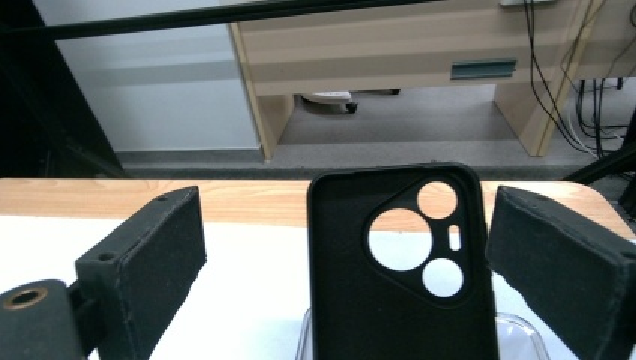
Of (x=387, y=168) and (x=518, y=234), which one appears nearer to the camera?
(x=518, y=234)

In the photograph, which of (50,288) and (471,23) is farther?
(471,23)

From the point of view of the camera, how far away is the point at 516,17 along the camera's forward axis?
105.1 centimetres

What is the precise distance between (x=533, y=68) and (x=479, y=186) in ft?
4.135

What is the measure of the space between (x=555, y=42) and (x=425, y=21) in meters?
0.432

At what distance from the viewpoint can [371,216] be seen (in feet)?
0.505

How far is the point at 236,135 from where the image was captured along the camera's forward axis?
1503 millimetres

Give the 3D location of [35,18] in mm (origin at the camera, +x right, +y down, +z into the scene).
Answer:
(-932, -532, 1073)

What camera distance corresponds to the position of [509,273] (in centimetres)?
8.7

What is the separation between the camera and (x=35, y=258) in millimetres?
313

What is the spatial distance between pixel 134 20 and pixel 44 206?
0.751m

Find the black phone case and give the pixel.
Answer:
(401, 263)

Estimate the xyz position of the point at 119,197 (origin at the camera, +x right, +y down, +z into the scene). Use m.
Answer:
(-0.244, 0.022, 0.401)

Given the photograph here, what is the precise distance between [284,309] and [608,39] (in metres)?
1.367

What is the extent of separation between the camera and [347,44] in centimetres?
119.9

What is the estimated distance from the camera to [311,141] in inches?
65.90

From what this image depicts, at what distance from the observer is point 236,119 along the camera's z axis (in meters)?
1.445
